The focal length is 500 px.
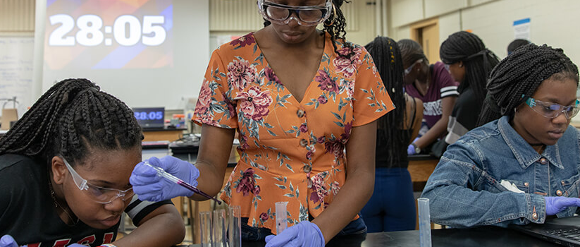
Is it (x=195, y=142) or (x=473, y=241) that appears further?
(x=195, y=142)

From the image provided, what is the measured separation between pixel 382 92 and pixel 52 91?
2.38 ft

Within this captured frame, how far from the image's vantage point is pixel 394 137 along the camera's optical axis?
2043mm

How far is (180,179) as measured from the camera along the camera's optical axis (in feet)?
3.05

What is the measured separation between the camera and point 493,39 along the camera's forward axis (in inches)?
195

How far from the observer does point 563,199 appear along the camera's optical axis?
1143 mm

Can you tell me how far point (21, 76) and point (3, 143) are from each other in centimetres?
620

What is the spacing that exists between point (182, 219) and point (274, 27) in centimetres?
50

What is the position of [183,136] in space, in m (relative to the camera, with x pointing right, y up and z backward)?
(-0.74, -0.09, -3.48)

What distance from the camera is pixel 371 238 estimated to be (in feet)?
3.54

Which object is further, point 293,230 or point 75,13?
point 75,13

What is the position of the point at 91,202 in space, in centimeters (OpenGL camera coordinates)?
(-39, -16, -98)

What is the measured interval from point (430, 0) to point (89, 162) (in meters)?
5.72

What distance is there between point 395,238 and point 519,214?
294mm

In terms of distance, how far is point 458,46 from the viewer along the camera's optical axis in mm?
2484

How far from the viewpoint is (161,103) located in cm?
673

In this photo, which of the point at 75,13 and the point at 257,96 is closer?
the point at 257,96

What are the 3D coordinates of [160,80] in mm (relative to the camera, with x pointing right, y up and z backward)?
(-1751, 576, -6688)

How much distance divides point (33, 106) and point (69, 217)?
248 millimetres

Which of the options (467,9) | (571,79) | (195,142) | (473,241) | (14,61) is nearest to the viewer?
(473,241)

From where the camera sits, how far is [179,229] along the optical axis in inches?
43.2

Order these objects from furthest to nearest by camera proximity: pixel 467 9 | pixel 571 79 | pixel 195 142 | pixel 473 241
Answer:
1. pixel 467 9
2. pixel 195 142
3. pixel 571 79
4. pixel 473 241

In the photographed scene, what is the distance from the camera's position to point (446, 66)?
3.13m
